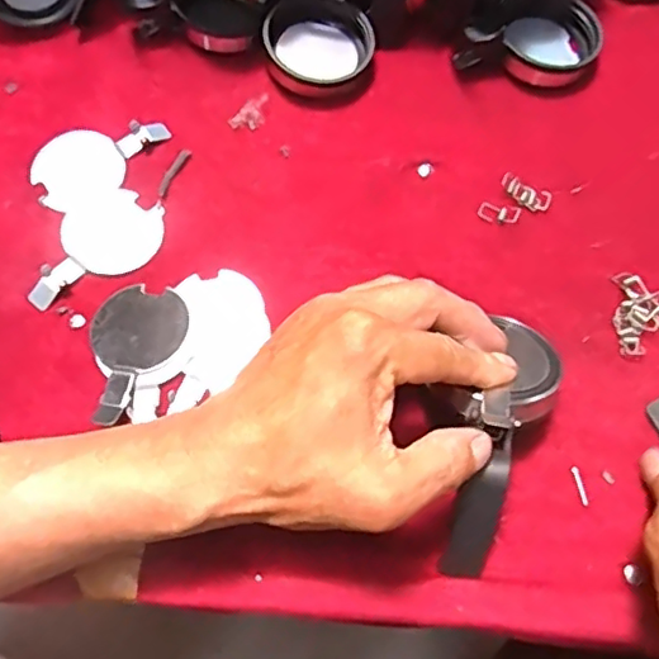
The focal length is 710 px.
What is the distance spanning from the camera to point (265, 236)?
42.7 cm

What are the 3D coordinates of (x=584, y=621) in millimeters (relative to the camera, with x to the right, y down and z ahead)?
(123, 141, 339)

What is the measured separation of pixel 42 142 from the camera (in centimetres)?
44.9

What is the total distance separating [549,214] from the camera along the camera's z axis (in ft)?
1.42

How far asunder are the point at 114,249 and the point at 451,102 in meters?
0.24

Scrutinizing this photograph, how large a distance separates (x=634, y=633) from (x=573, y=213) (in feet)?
0.78

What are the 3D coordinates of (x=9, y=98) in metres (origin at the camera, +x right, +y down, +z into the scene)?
(-0.208, -0.150, 0.465)

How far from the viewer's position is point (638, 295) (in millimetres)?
404

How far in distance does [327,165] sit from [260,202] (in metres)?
0.05

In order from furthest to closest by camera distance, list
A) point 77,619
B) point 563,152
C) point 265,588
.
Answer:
point 77,619
point 563,152
point 265,588

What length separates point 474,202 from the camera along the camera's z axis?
0.44 metres

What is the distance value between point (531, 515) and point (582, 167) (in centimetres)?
22.2

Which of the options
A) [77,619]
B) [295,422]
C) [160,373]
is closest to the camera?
[295,422]

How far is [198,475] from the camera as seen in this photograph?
29.4 centimetres

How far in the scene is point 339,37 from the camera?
1.594 ft

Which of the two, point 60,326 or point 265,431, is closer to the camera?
point 265,431

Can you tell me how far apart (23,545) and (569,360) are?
11.28 inches

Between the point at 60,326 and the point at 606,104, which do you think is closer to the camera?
the point at 60,326

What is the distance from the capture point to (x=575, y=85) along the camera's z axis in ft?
1.55

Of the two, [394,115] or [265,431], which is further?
[394,115]

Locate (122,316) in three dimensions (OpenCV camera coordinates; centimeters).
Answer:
(-11.7, -0.8, 40.3)

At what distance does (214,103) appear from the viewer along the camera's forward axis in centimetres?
46.2

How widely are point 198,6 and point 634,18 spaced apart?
30.8 centimetres
